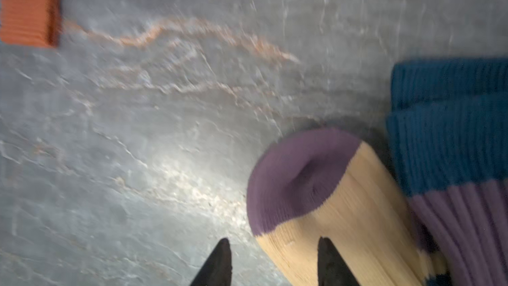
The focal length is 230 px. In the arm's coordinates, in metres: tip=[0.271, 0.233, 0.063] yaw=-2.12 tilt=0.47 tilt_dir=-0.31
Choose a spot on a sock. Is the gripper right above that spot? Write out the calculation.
Sock: pixel (323, 189)
Spot straight below the gripper: (280, 220)
Error right in the image ~ 0.024 m
Error up in the image ~ 0.017 m
Image right, in the arm's axes = (cos(yaw), sin(yaw)) = (cos(-2.12), sin(-2.12)) = (-0.522, -0.853)
Image up, in the arm's axes = (-sin(yaw), cos(yaw)) = (0.853, -0.522)
Move = error right * image right + error up * image up = 0.024 * (-0.522, -0.853) + 0.017 * (0.853, -0.522) = (0.002, -0.029) m
Target = tip + move = (0.271, 0.233) + (0.002, -0.029) = (0.273, 0.204) m
Length of the move = sqrt(0.002**2 + (-0.029)**2) = 0.029 m
Lined up (within 0.02 m)? 0.029 >= 0.02, so no
